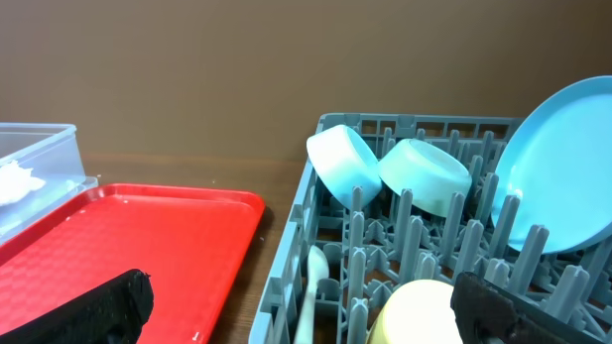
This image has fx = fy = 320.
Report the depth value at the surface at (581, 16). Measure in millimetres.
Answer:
486 mm
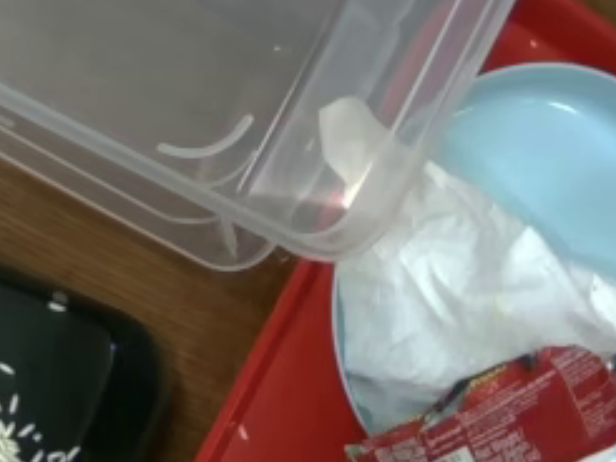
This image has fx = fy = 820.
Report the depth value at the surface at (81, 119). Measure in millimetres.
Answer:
293 mm
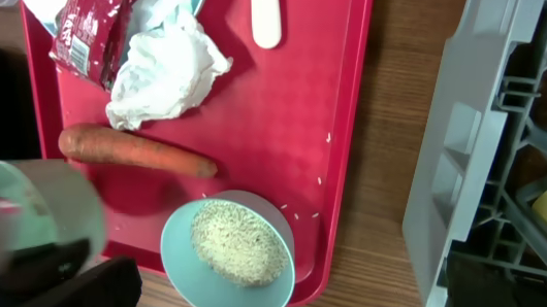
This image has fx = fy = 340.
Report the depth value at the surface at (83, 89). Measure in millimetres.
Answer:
323 mm
